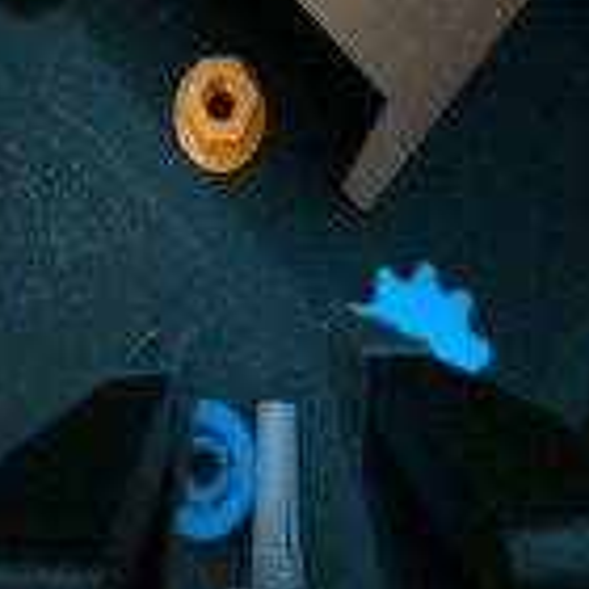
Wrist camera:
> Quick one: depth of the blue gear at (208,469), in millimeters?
235 mm
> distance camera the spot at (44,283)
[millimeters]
235 mm
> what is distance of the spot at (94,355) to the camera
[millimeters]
235 mm
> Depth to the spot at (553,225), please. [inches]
10 in
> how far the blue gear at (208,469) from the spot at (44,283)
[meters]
0.08 m
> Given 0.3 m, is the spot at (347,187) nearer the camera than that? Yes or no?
Yes
